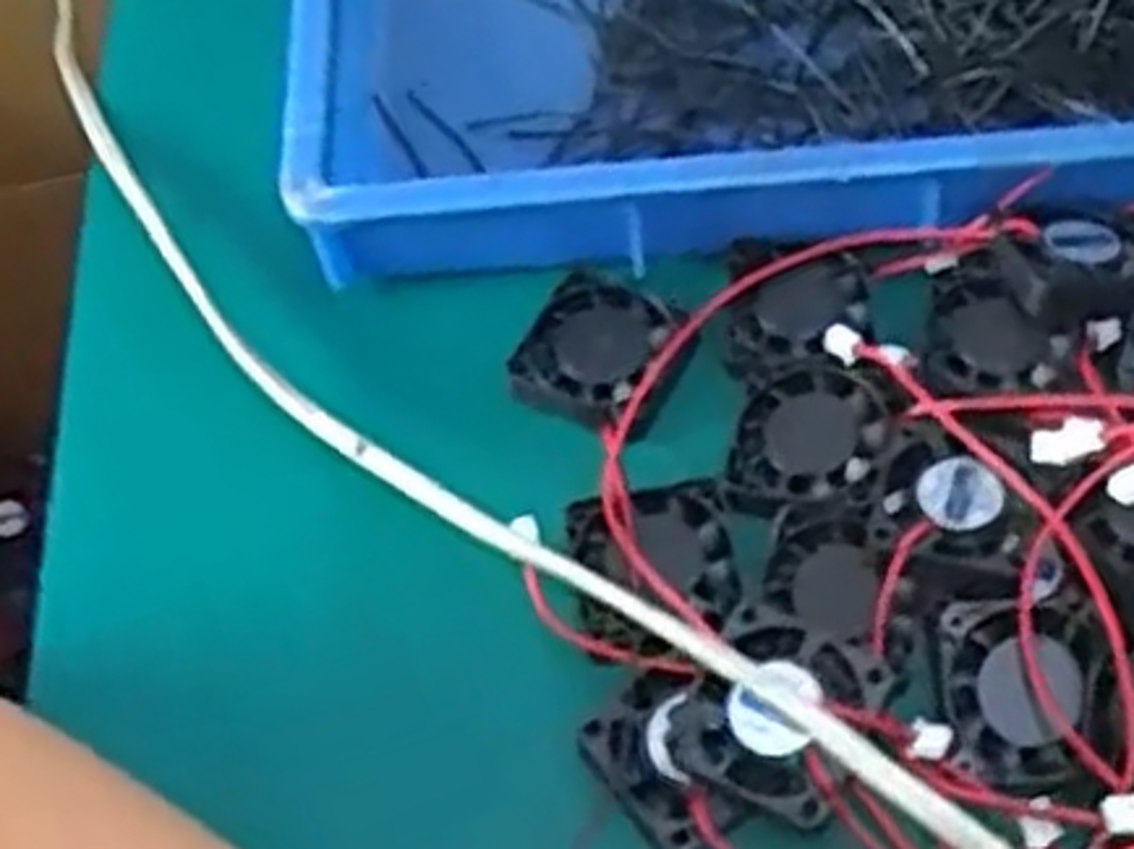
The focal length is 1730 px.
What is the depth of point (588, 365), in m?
0.453
